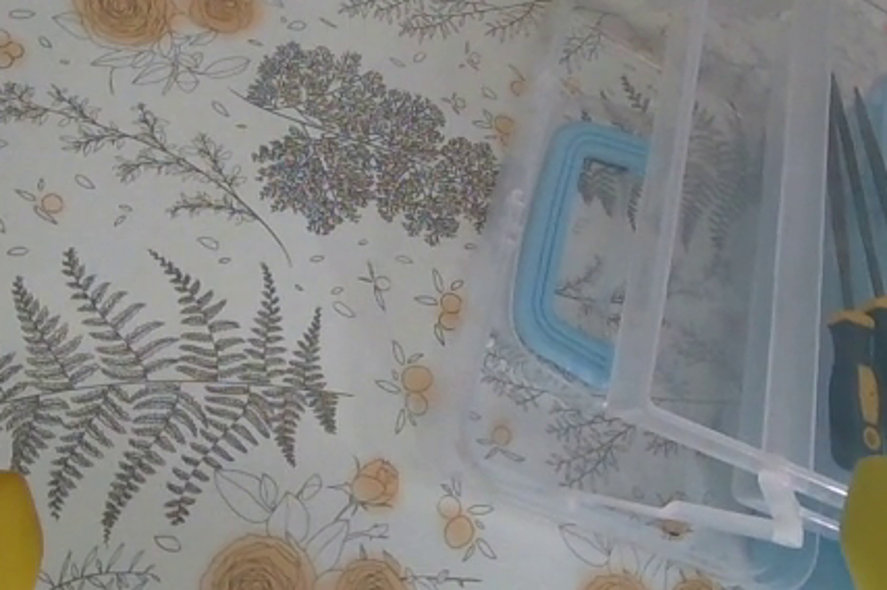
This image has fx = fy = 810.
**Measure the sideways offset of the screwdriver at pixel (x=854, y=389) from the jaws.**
That's 16.6 cm to the right.

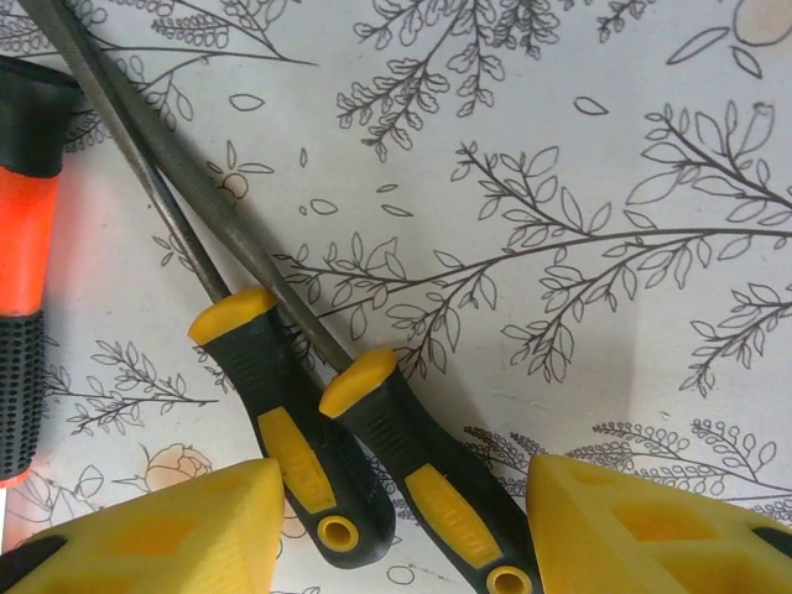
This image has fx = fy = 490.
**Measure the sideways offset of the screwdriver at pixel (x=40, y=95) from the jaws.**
That's 6.4 cm to the left.

